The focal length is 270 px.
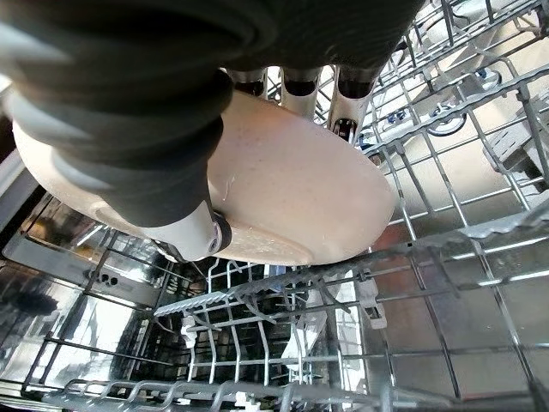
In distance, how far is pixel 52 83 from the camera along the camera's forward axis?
4.7 centimetres

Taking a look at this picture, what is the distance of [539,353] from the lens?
7.80 inches

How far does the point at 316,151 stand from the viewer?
0.098 m

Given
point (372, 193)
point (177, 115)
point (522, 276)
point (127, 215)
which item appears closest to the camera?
point (177, 115)

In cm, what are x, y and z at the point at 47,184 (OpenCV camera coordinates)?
(-9.0, -1.5, 11.5)

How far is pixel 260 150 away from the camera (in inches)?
3.75

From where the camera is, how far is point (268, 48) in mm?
61

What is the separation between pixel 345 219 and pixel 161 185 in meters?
0.085

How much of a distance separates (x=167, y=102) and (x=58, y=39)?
1.8 cm

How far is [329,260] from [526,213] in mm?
103

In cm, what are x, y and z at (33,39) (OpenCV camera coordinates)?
(-3.6, -2.8, 4.2)

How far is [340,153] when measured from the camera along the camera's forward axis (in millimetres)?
103

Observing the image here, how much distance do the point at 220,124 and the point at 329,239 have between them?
0.082 metres

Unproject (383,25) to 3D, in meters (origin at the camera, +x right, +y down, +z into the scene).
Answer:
(0.028, -0.044, 0.062)

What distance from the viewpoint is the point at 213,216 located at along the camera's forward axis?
0.100 m

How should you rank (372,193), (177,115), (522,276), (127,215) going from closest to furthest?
(177,115) → (127,215) → (372,193) → (522,276)

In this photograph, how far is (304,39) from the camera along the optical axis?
6.0 cm

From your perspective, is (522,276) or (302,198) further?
(522,276)

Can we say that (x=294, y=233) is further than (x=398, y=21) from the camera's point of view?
Yes

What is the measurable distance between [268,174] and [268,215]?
0.020m

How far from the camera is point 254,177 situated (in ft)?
0.334

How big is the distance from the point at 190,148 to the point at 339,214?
0.263ft

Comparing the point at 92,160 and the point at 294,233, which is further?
the point at 294,233
